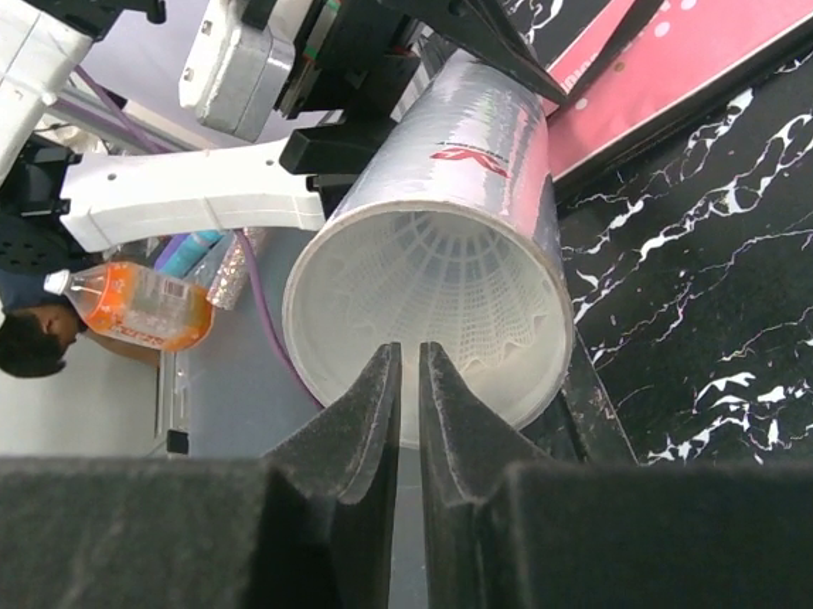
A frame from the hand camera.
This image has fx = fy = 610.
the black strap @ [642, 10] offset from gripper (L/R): 0.17m to the right
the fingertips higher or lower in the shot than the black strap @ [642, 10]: lower
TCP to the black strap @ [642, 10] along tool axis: 0.37m
